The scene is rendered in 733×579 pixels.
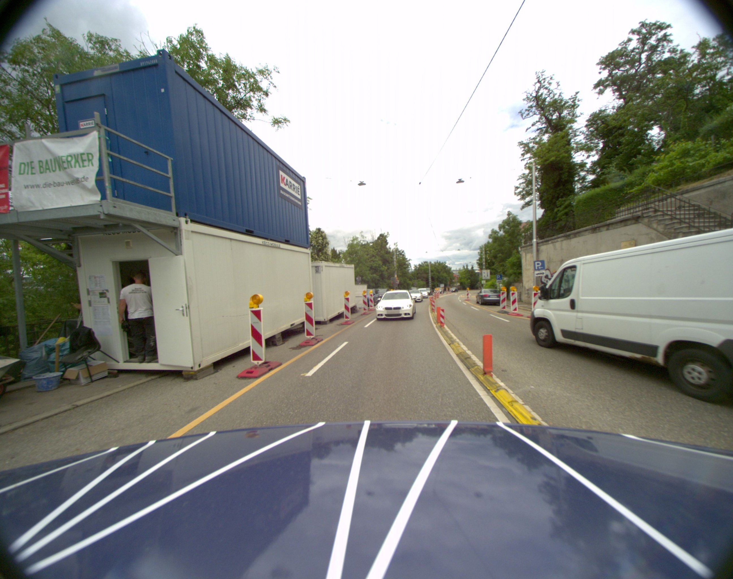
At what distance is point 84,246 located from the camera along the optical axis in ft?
15.9

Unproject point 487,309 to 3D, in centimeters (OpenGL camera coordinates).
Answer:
(820, -118, -1758)

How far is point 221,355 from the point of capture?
18.0 ft

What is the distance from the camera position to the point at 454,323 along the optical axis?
11134 mm

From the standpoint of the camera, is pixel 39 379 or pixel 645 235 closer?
pixel 39 379

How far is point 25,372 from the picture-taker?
4.59m

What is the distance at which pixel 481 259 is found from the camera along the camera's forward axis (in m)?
62.7

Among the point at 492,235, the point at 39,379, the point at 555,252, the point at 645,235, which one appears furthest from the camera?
the point at 492,235

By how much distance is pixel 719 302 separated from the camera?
9.98 ft

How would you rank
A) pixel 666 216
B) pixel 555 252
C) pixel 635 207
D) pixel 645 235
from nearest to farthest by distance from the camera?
pixel 666 216 → pixel 645 235 → pixel 635 207 → pixel 555 252

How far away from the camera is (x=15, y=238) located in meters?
4.28

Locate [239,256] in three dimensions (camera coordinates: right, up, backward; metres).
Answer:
(-3.08, 0.86, -6.16)

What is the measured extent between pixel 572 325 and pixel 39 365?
10270 mm

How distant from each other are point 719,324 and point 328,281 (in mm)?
11392

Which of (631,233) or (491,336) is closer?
(491,336)

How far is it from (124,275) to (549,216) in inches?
1162

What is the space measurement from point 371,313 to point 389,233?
3786cm

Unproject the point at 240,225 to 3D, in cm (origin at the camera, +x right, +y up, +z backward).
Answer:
(-310, 163, -626)

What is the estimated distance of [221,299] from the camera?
5538 millimetres

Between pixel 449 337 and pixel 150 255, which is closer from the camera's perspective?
pixel 150 255

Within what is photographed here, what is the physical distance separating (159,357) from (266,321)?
276 cm

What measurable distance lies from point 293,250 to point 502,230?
76.5 ft

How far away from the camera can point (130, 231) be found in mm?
3818
